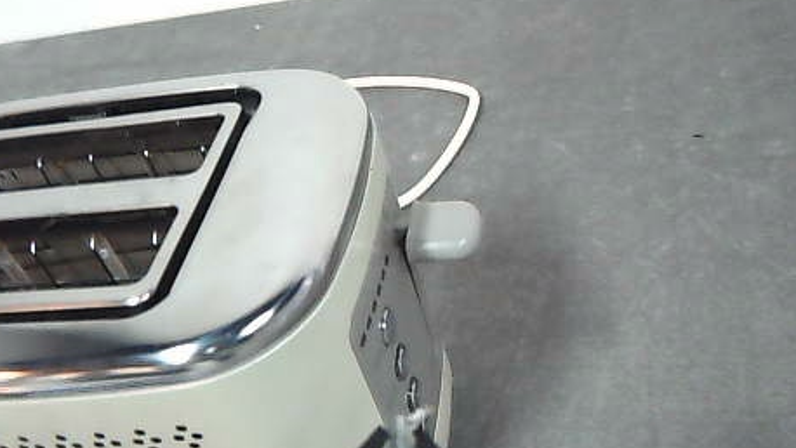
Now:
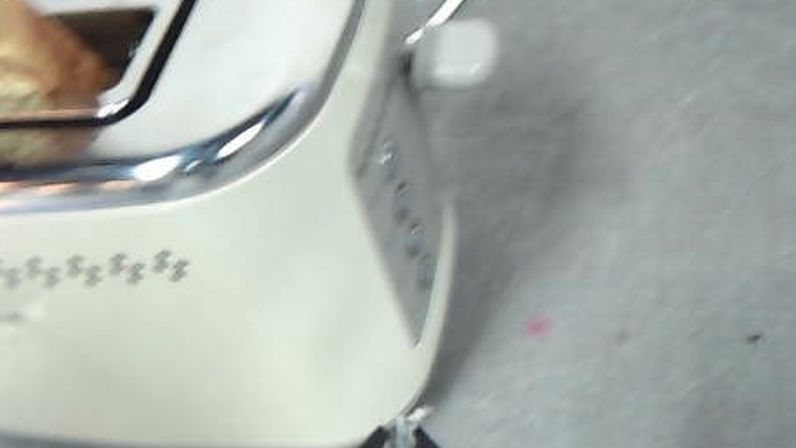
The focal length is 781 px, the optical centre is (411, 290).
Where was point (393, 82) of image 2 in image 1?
[390, 254]
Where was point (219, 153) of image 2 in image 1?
[235, 337]
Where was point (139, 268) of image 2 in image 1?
[157, 441]
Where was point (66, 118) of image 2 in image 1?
[95, 310]
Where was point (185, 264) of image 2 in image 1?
[199, 437]
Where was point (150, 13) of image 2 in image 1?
[171, 211]
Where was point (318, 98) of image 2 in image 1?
[324, 282]
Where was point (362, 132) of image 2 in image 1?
[362, 307]
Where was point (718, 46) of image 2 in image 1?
[687, 198]
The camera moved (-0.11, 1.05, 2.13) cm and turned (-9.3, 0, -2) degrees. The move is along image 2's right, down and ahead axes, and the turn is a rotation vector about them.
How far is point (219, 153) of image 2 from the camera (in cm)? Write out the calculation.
Match in image 1: (235, 337)
Lens distortion: small
Without the rotation = (235, 337) rotated by (9.3, 0, 2) degrees = (235, 204)
Parallax in y = 204 - 153 = 51 px
Pixels from centre = 204 - 290 = -86 px
Depth = (focal length · move down - pixels from centre · move ahead) / parallax = (781 · 1.05 - (-86) · 2.13) / 51 = (820.05 - (-183.18)) / 51 = 1003.23 / 51 = 19.7 cm
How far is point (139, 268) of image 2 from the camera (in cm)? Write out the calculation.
Match in image 1: (157, 441)
Lens distortion: small
Without the rotation = (157, 441) rotated by (9.3, 0, 2) degrees = (158, 304)
Parallax in y = 304 - 268 = 36 px
Pixels from centre = 304 - 290 = 14 px
Depth = (focal length · move down - pixels from centre · move ahead) / parallax = (781 · 1.05 - 14 · 2.13) / 36 = (820.05 - 29.82) / 36 = 790.23 / 36 = 22.0 cm
